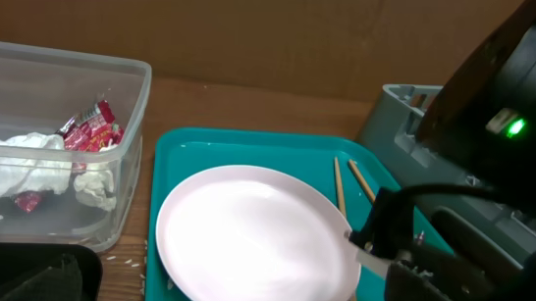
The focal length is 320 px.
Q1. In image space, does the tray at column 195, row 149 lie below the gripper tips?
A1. No.

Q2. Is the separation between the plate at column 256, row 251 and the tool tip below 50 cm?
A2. yes

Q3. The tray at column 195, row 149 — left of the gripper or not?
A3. yes

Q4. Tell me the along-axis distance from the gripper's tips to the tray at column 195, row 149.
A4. That'd be 12.2 in.

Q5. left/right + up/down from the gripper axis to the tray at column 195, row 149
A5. It's 2.0 in to the left and 3.9 in down in the gripper's frame.

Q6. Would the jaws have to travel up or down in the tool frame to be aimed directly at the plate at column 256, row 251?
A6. Go down.

